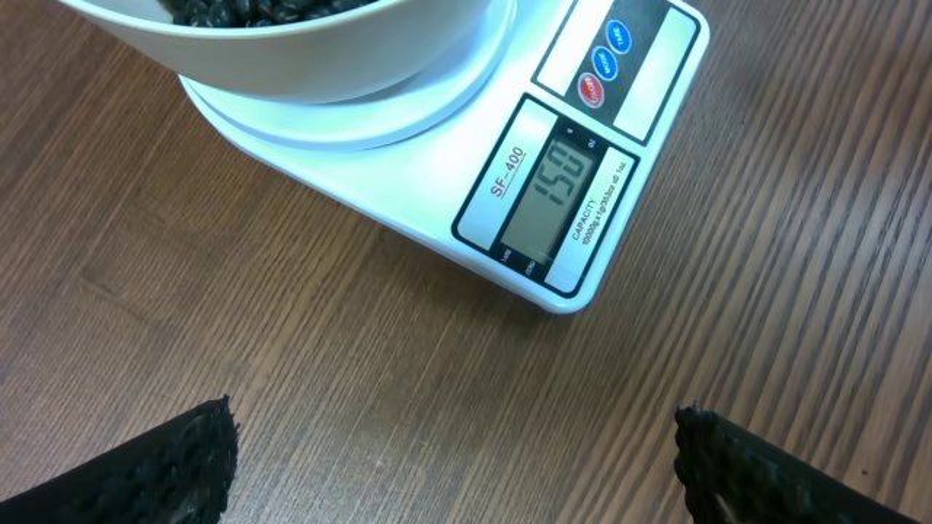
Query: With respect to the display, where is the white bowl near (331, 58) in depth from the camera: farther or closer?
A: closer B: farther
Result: A
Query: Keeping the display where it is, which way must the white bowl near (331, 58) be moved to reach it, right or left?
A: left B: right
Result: B
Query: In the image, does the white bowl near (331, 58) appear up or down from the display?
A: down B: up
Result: B
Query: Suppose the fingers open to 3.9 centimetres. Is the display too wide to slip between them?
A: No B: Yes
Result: A
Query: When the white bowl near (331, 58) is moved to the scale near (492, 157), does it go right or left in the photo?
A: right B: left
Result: A
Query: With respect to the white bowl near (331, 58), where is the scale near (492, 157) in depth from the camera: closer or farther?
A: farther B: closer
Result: A
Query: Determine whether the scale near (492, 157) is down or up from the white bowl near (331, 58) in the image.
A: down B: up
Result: A
